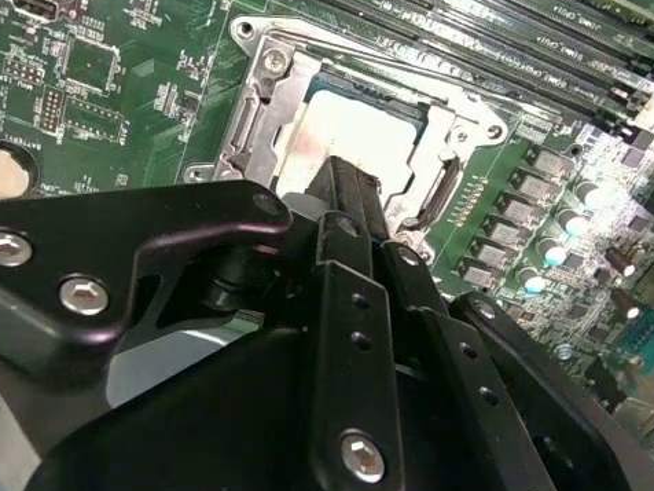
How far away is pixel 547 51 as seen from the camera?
18.1cm

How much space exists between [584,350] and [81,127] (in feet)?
0.767

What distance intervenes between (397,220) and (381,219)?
62 mm

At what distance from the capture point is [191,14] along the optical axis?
0.568ft

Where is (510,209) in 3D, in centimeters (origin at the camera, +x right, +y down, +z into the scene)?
(6.9, -1.4, 20.8)

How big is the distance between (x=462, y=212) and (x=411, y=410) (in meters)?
0.140

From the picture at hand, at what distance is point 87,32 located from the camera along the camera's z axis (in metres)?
0.174

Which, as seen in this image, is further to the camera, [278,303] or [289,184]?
[289,184]

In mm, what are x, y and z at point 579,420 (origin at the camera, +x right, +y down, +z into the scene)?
(44, 31, 98)

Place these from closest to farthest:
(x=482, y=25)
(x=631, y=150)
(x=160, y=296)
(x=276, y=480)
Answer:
1. (x=276, y=480)
2. (x=160, y=296)
3. (x=482, y=25)
4. (x=631, y=150)

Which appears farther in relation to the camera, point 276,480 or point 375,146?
point 375,146

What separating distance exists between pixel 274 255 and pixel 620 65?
14.7cm

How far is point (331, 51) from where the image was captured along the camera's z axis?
0.584ft

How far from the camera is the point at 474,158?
204 millimetres

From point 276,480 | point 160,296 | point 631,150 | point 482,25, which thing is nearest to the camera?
point 276,480

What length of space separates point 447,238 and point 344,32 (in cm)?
9.1

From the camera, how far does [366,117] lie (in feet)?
0.607

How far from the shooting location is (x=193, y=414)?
0.067 metres

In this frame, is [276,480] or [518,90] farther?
[518,90]

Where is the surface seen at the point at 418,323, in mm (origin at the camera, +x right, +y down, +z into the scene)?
(17, 15, 103)

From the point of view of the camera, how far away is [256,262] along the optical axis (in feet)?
0.354

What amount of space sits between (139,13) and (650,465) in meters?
0.180

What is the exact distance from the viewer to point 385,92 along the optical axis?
185mm
